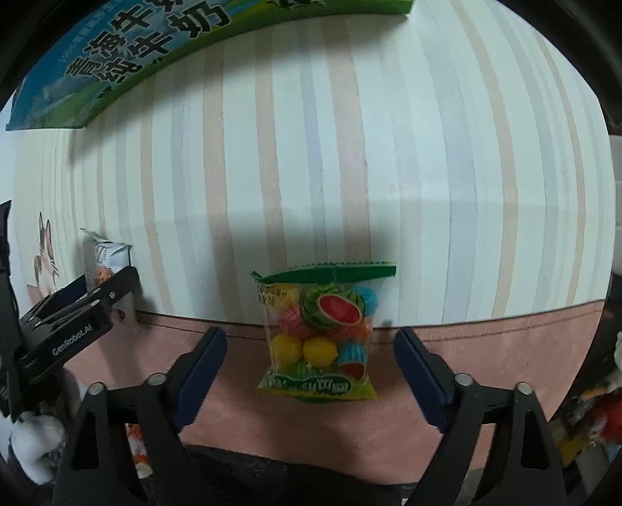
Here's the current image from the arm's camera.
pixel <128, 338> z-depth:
20.2 centimeters
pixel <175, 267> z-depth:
16.1 centimeters
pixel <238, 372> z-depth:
17.5 centimeters
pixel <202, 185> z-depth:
14.0 centimeters
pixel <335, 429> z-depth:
17.4 centimeters
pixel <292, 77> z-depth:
11.2 centimeters
